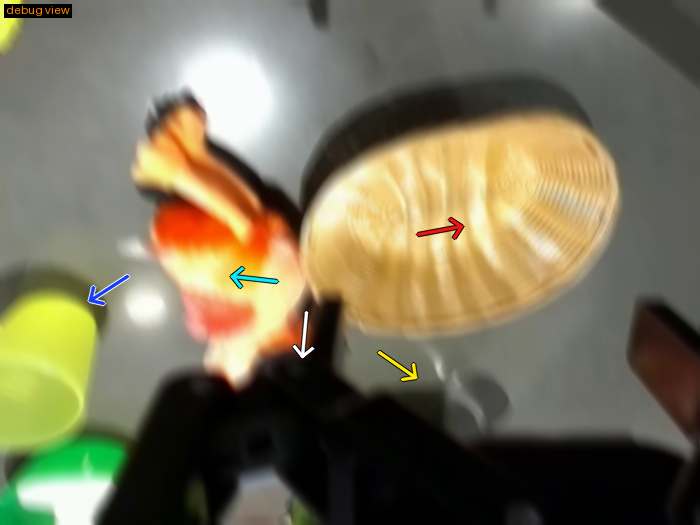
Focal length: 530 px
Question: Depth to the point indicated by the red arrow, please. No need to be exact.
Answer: 41 centimetres

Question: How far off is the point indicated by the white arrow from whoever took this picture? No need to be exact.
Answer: 12 centimetres

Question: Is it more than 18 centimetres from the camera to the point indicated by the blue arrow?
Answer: yes

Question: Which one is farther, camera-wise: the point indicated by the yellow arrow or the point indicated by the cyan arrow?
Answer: the point indicated by the yellow arrow

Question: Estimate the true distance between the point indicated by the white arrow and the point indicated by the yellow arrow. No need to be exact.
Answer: 39 centimetres

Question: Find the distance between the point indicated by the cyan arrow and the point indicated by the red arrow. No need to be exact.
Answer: 18 centimetres

